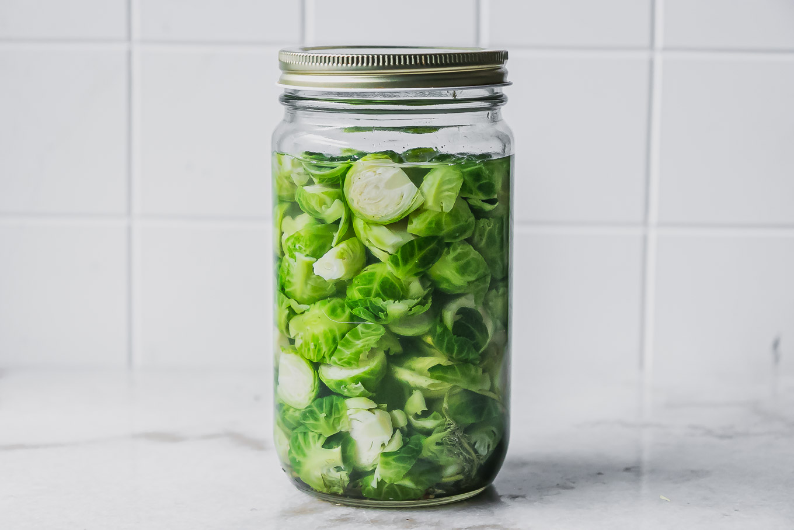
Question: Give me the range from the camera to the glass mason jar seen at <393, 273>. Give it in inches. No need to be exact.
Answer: about 20 inches

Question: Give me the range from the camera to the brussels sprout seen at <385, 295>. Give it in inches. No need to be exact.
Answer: about 20 inches

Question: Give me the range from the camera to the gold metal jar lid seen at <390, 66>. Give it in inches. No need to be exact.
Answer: about 19 inches

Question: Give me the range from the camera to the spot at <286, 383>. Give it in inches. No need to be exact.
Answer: about 21 inches

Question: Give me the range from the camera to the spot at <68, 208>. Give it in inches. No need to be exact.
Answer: about 29 inches

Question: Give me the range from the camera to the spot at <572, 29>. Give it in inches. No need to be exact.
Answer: about 28 inches

